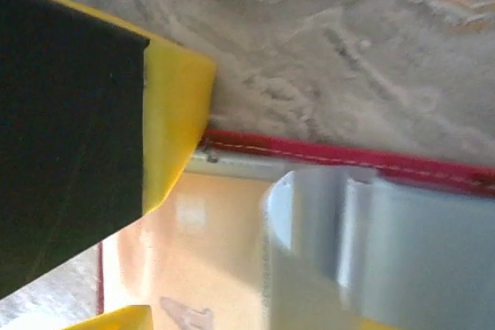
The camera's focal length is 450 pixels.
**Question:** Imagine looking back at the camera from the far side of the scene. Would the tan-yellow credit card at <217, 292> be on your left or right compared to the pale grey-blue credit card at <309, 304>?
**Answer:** right

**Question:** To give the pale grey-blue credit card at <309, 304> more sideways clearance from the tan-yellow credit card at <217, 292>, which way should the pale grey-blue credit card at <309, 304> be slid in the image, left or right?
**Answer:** right

